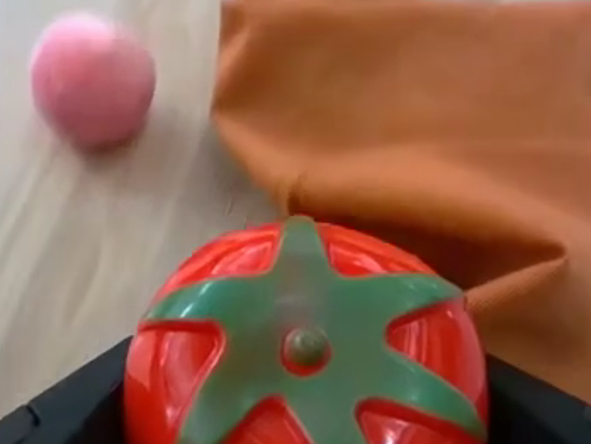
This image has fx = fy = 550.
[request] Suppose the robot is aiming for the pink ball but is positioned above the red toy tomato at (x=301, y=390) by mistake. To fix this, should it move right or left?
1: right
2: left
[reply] 2
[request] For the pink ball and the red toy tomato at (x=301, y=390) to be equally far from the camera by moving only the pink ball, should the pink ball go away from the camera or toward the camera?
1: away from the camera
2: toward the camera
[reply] 2
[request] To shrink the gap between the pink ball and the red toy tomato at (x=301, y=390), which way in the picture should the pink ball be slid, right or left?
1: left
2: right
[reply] 2
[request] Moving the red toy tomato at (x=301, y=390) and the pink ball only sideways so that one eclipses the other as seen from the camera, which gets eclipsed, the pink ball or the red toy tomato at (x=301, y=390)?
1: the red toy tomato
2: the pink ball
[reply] 2
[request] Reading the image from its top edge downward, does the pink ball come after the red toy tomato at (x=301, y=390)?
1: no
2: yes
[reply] 1
